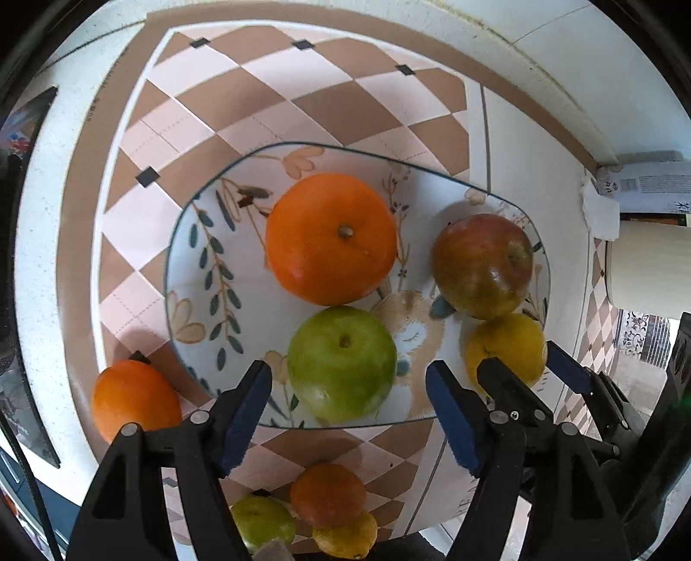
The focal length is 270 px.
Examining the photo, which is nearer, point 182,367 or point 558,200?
point 182,367

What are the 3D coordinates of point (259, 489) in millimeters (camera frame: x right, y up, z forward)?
(-73, -164, 168)

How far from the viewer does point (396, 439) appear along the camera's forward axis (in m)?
0.193

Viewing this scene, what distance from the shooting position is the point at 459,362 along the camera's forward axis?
18.6cm

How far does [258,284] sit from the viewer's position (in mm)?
142

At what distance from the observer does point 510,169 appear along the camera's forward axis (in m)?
0.190

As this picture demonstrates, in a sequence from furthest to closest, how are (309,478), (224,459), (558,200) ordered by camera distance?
(558,200), (309,478), (224,459)

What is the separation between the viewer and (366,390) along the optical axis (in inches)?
4.15

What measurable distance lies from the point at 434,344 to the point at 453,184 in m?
0.109

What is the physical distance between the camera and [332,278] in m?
0.108

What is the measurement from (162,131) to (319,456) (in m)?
0.259

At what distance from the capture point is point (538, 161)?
0.201 metres

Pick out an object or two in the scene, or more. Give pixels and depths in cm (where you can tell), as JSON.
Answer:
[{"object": "white speckled tabletop", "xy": [34, 268]}, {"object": "cream-coloured container", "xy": [651, 263]}, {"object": "pink-and-brown checked mat", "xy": [302, 86], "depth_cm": 13.7}]

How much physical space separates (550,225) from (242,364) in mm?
309

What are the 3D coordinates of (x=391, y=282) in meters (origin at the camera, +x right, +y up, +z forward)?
(0.027, 0.006, 0.164)

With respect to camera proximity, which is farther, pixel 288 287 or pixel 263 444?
pixel 263 444

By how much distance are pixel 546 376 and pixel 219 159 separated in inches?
15.39

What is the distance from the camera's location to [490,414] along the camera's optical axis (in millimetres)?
75
